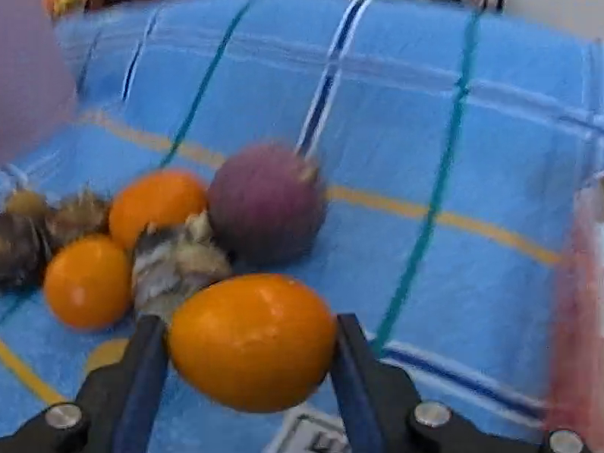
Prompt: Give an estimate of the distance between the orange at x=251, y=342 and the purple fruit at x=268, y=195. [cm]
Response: ~8.5cm

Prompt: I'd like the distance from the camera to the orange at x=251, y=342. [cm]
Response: ~9.9cm

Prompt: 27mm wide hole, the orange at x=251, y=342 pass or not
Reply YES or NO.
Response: NO

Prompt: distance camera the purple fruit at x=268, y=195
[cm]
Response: ~17.6cm

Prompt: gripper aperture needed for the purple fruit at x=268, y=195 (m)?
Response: ~0.047m

